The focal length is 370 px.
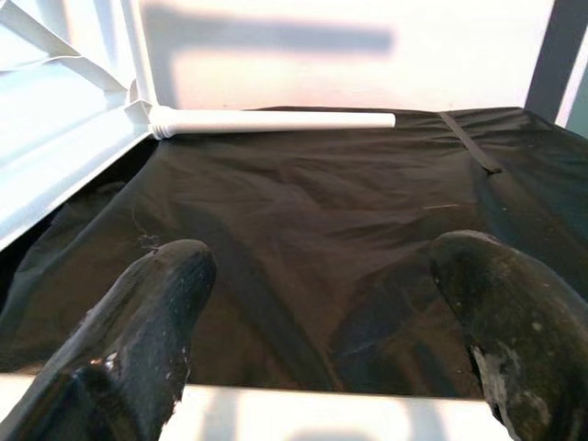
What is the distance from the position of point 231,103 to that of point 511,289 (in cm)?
62.6

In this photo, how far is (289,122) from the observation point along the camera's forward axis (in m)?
0.52

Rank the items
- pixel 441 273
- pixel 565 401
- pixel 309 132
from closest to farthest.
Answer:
1. pixel 565 401
2. pixel 441 273
3. pixel 309 132

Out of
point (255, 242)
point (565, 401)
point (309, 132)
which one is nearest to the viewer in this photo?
point (565, 401)

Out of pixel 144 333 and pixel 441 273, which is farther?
pixel 441 273

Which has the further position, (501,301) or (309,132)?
(309,132)

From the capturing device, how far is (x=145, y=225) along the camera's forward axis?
0.941 ft

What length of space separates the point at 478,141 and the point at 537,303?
0.44m

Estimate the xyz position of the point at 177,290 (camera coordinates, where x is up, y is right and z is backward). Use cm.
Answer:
(-1.5, -2.4, -7.5)

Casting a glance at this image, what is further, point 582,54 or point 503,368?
point 582,54

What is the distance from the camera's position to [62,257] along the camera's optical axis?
24.7 cm

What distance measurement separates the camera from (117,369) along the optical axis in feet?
0.19

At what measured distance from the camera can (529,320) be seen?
2.56 inches

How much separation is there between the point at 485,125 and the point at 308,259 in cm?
39.7

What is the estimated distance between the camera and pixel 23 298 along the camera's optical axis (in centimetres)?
21.6

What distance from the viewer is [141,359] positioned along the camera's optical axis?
0.06m

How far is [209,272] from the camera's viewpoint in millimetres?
95

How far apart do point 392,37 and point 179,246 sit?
1.958ft

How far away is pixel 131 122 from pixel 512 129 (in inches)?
20.22

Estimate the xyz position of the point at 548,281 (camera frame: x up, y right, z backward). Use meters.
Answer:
(-0.012, 0.047, -0.067)

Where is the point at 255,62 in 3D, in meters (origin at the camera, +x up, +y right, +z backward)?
(0.255, -0.062, -0.610)

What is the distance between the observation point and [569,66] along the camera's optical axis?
0.61 metres

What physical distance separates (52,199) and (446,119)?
49.7 cm
